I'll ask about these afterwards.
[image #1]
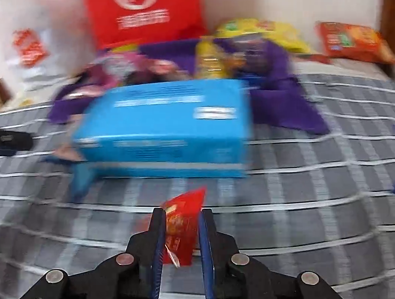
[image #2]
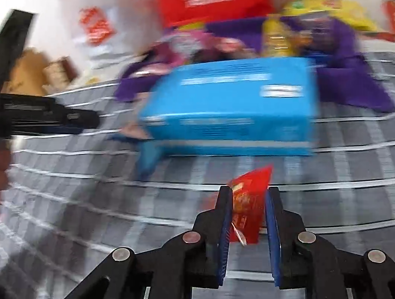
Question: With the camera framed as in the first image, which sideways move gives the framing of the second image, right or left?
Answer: Left

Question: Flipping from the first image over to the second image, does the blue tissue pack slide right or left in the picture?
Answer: Right

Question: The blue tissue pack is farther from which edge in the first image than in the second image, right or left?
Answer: Right

